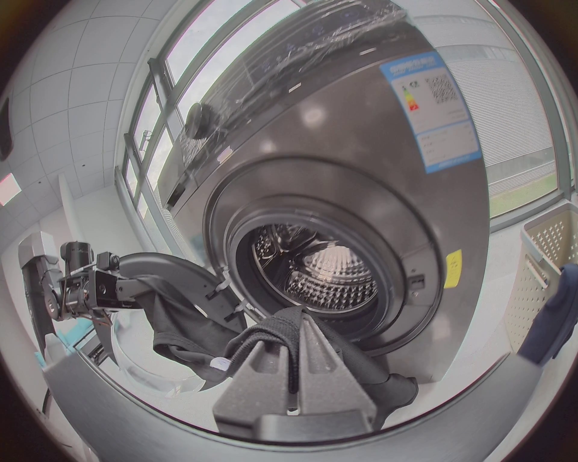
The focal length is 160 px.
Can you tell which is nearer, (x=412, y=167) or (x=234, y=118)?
(x=412, y=167)

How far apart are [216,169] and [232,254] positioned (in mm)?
166

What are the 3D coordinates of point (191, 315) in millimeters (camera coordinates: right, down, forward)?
(-229, 200, 303)

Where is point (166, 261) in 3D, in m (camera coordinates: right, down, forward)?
(-0.277, 0.069, 0.292)

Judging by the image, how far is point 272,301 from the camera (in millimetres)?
394

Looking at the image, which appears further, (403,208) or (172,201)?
(172,201)

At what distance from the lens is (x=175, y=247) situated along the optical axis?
2.237m

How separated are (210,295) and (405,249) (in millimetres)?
390

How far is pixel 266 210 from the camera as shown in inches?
8.64

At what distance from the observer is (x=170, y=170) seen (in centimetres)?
27.5

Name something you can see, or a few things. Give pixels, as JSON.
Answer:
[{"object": "shirt", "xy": [180, 324]}]

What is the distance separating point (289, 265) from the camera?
627 millimetres

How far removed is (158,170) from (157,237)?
48.74 inches

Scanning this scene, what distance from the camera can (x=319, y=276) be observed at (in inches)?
22.49

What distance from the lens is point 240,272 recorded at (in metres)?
0.337

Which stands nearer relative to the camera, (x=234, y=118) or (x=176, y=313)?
(x=234, y=118)

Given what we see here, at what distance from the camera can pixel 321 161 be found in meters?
0.154

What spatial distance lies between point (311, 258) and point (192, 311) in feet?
1.435
